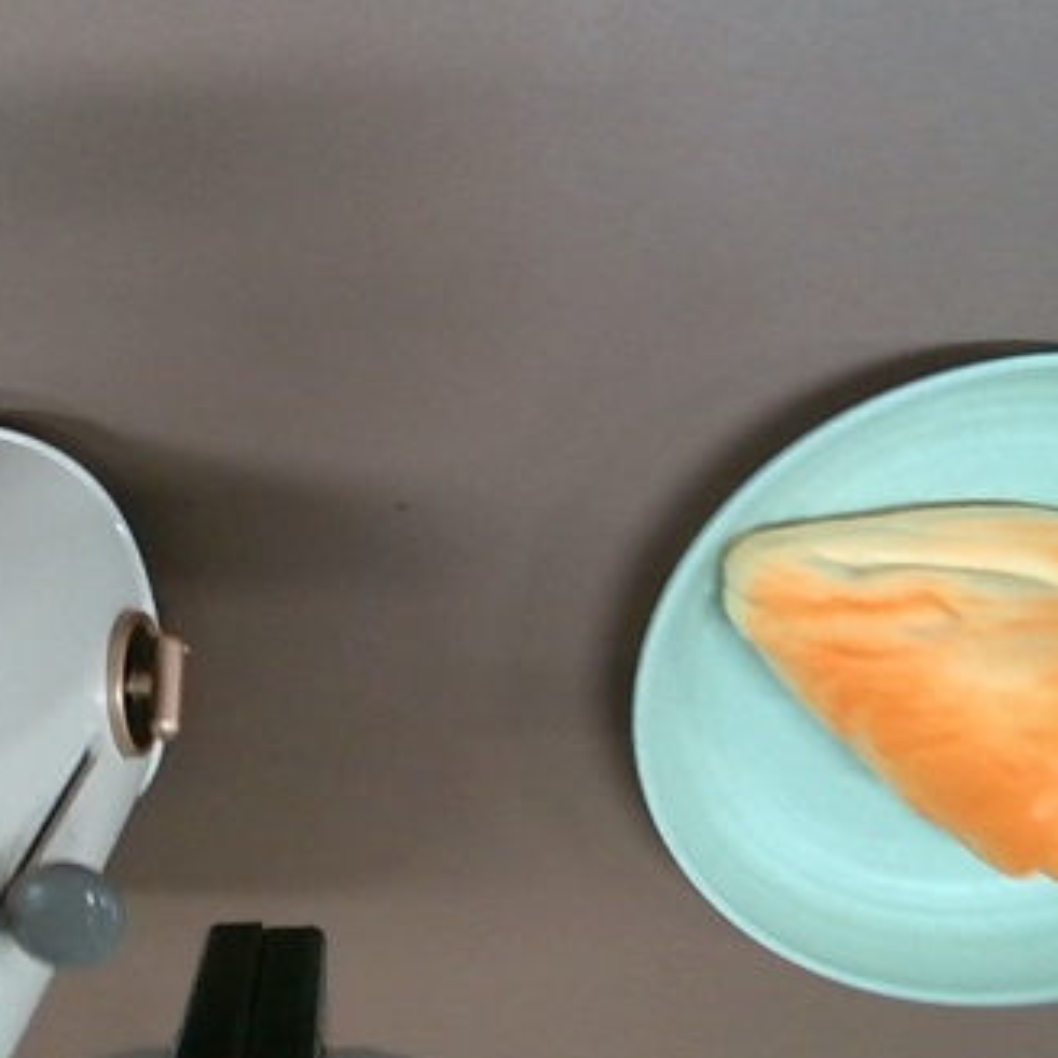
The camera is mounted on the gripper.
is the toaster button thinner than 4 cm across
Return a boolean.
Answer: True
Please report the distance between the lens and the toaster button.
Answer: 25.0 cm
